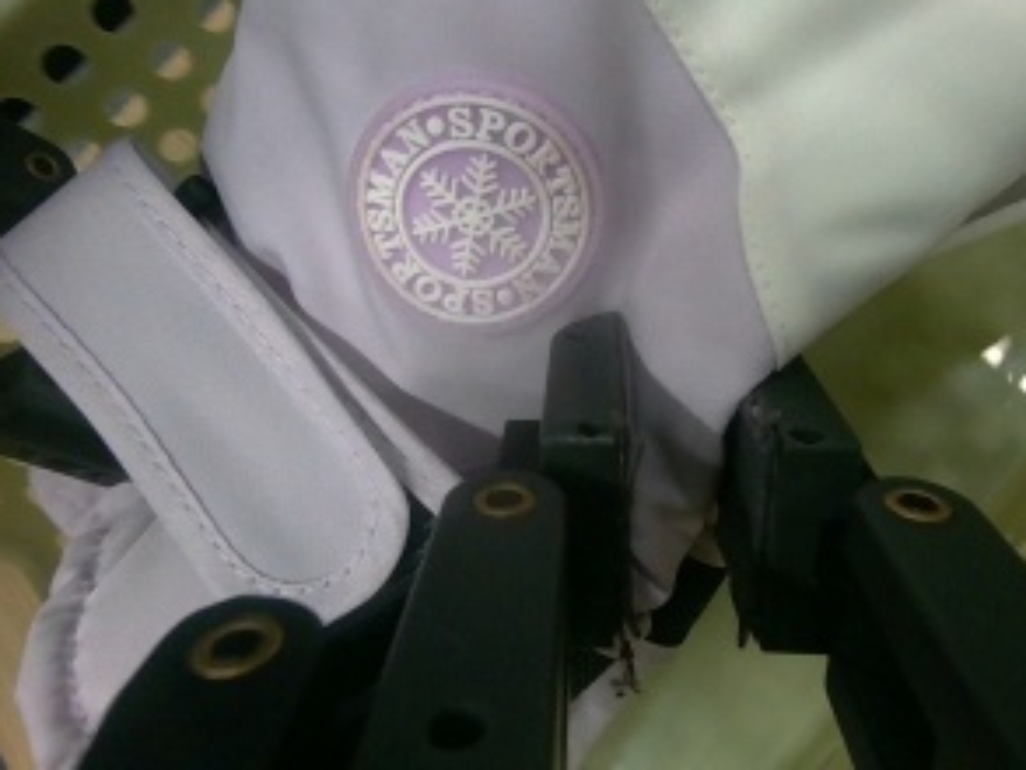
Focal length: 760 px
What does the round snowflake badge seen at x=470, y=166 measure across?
It's about 27 mm across.
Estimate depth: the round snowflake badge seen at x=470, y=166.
I'd estimate 87 mm.
